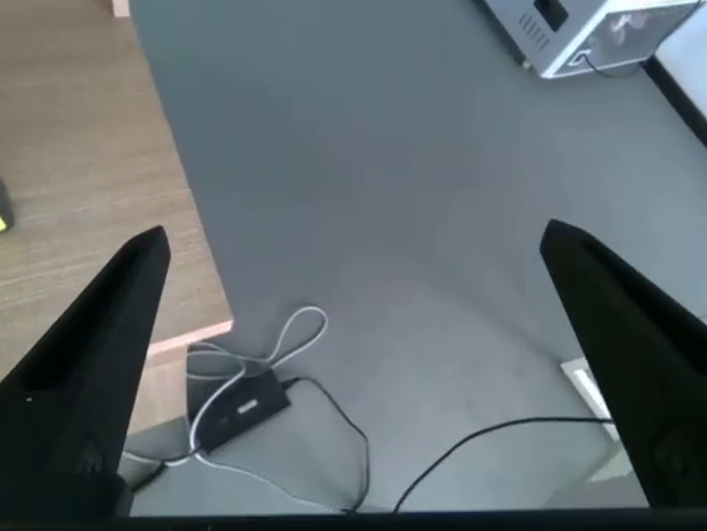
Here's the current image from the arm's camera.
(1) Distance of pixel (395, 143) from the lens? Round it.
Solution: 57 inches
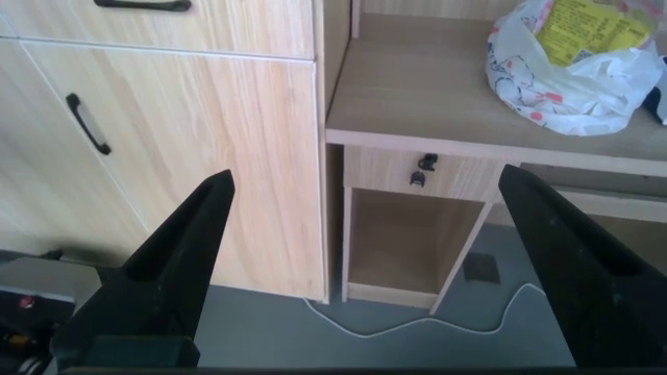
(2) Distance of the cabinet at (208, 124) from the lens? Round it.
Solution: 22 inches
